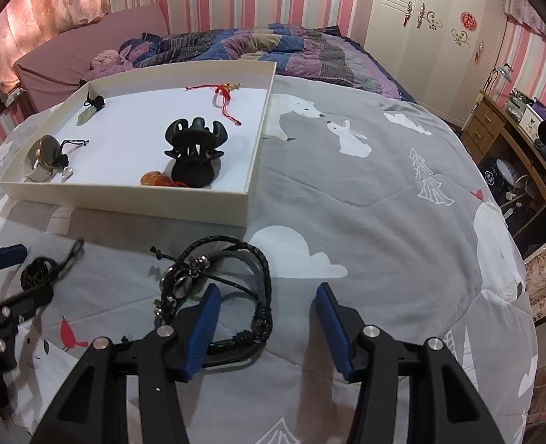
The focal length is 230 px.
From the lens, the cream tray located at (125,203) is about 0.132 metres away.
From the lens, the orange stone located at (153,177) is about 0.159 metres away.
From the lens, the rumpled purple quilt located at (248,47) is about 0.949 metres away.
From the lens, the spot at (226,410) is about 0.086 metres away.
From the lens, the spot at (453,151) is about 0.239 metres away.
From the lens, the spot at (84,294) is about 0.108 metres away.
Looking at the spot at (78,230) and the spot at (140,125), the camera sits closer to the spot at (78,230).
